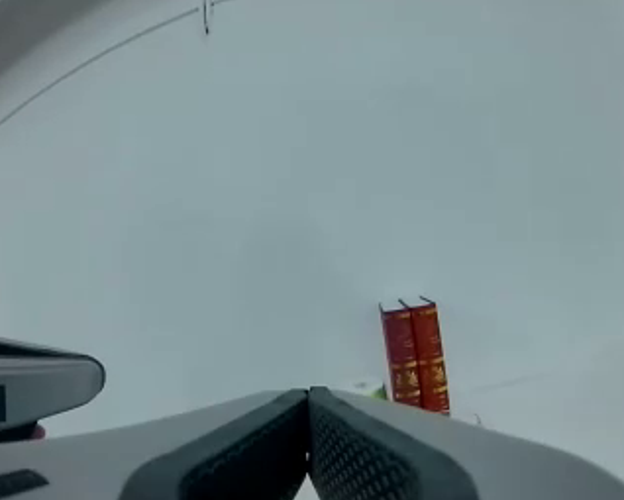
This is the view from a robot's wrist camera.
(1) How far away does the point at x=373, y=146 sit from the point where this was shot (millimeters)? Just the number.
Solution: 736
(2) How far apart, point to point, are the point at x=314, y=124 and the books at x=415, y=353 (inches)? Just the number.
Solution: 24.2
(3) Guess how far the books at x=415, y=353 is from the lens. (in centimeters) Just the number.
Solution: 52.8
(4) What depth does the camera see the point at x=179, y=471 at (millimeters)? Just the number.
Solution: 51
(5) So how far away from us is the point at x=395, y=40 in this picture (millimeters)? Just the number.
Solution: 745
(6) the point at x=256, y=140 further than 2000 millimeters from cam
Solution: No
